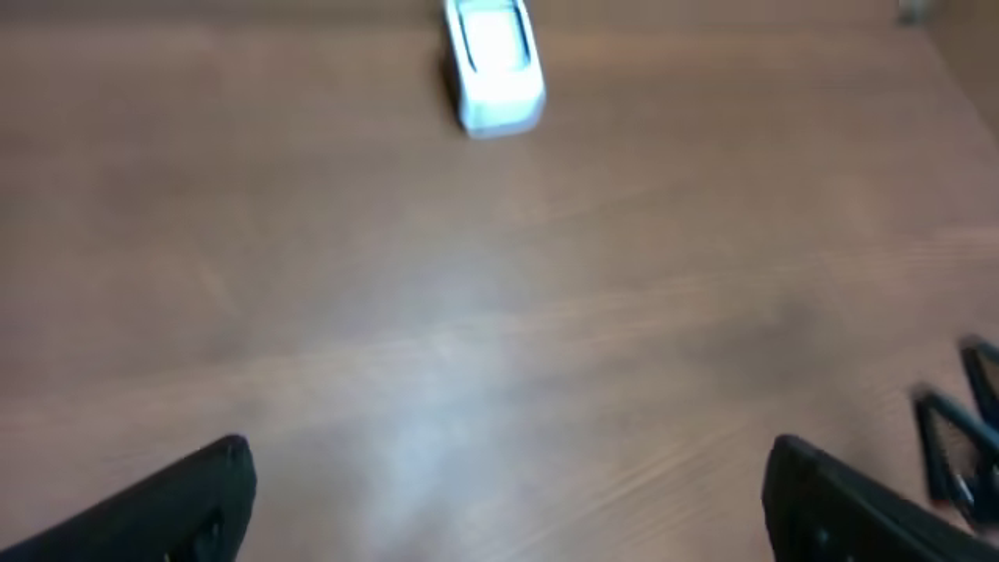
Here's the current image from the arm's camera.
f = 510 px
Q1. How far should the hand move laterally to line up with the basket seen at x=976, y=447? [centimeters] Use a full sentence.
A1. Taken left-right from the claw, the basket seen at x=976, y=447 is located 31.4 centimeters right.

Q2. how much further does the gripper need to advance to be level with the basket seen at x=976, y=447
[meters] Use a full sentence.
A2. The forward offset of the basket seen at x=976, y=447 from the gripper's fingertips along the approach axis is 0.180 meters.

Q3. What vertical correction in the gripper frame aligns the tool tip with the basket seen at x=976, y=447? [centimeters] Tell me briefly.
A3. Shift 17.1 centimeters down.

